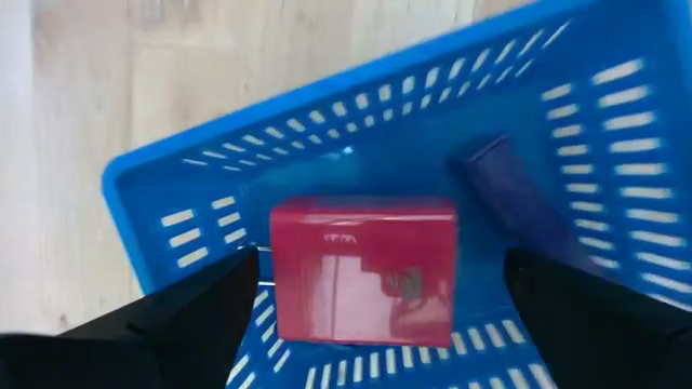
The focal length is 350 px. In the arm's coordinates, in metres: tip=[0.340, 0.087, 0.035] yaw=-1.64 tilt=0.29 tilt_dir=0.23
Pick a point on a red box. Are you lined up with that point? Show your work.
Red box: at (363, 249)
Where the gripper would land: (381, 256)
Error right in the picture ~ -0.005 m
Error up in the picture ~ 0.002 m
Picture right, in the arm's axes = (cos(yaw), sin(yaw)) = (cos(-1.64), sin(-1.64)) = (-0.069, -0.998)
Picture up, in the arm's axes = (-sin(yaw), cos(yaw)) = (0.998, -0.069)
Move = error right * picture right + error up * picture up = -0.005 * (-0.069, -0.998) + 0.002 * (0.998, -0.069) = (0.002, 0.005) m
New position = tip + move = (0.340, 0.087) + (0.002, 0.005) = (0.342, 0.092) m
Distance to move = sqrt(0.002**2 + 0.005**2) = 0.005 m
Lined up (within 0.02 m)? 0.005 < 0.02, so yes
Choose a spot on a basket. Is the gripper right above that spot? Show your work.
Basket: at (563, 75)
Where the gripper would land: (381, 256)
Error right in the picture ~ 0.066 m
Error up in the picture ~ 0.062 m
Picture right, in the arm's axes = (cos(yaw), sin(yaw)) = (cos(-1.64), sin(-1.64)) = (-0.069, -0.998)
Picture up, in the arm's axes = (-sin(yaw), cos(yaw)) = (0.998, -0.069)
Move = error right * picture right + error up * picture up = 0.066 * (-0.069, -0.998) + 0.062 * (0.998, -0.069) = (0.057, -0.070) m
New position = tip + move = (0.340, 0.087) + (0.057, -0.070) = (0.397, 0.017) m
Distance to move = sqrt(0.057**2 + (-0.070)**2) = 0.090 m
Lined up (within 0.02 m)? 0.090 >= 0.02, so no
